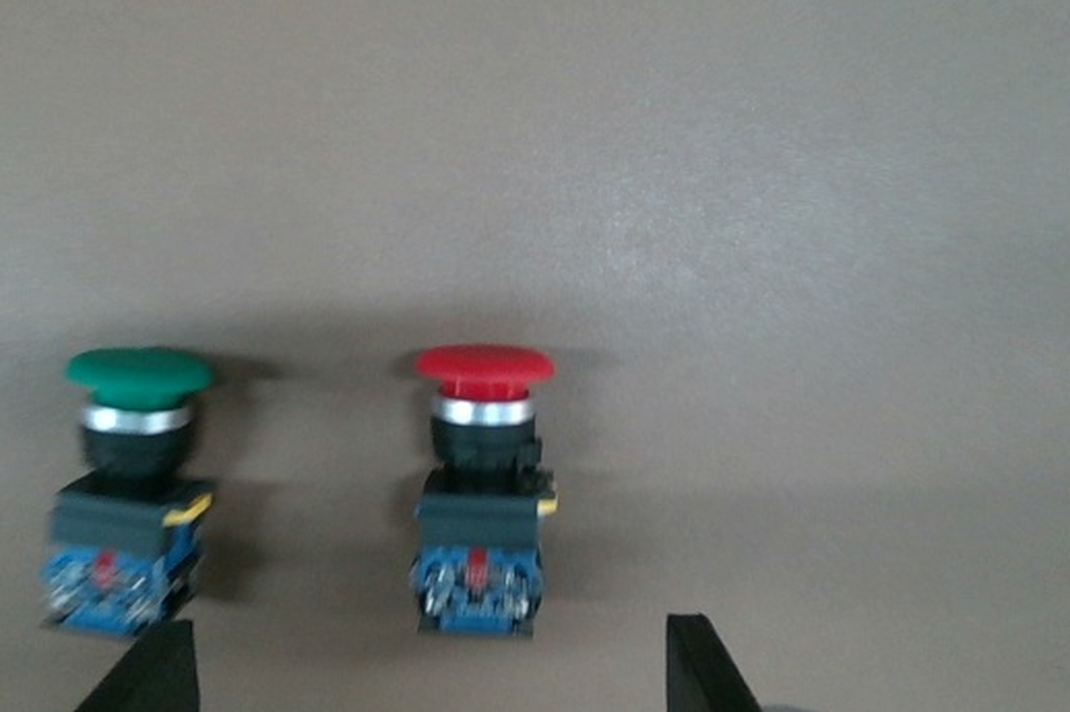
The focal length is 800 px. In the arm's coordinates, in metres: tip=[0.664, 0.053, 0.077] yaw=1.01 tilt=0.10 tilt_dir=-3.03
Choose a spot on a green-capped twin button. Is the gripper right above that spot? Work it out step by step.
Green-capped twin button: at (131, 486)
Spot straight below the gripper: (455, 551)
Gap right in the image ≈ -0.095 m
Gap up in the image ≈ 0.017 m
Image right, in the arm's axes = (cos(yaw), sin(yaw)) = (cos(1.01), sin(1.01)) = (0.532, 0.847)
Image up, in the arm's axes = (-sin(yaw), cos(yaw)) = (-0.847, 0.532)
Move = gap right * image right + gap up * image up = -0.095 * (0.532, 0.847) + 0.017 * (-0.847, 0.532) = (-0.065, -0.071) m
New position = tip + move = (0.664, 0.053) + (-0.065, -0.071) = (0.599, -0.018) m
Length of the move = sqrt((-0.065)^2 + (-0.071)^2) = 0.096 m
Lined up (within 0.02 m)? 0.096 >= 0.02, so no
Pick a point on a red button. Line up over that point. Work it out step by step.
Red button: at (486, 486)
Spot straight below the gripper: (455, 551)
Gap right in the image ≈ 0.008 m
Gap up in the image ≈ 0.017 m
Image right, in the arm's axes = (cos(yaw), sin(yaw)) = (cos(1.01), sin(1.01)) = (0.532, 0.847)
Image up, in the arm's axes = (-sin(yaw), cos(yaw)) = (-0.847, 0.532)
Move = gap right * image right + gap up * image up = 0.008 * (0.532, 0.847) + 0.017 * (-0.847, 0.532) = (-0.010, 0.016) m
New position = tip + move = (0.664, 0.053) + (-0.010, 0.016) = (0.654, 0.069) m
Length of the move = sqrt((-0.010)^2 + 0.016^2) = 0.019 m
Already lined up (within 0.02 m)? 0.019 < 0.02, so yes
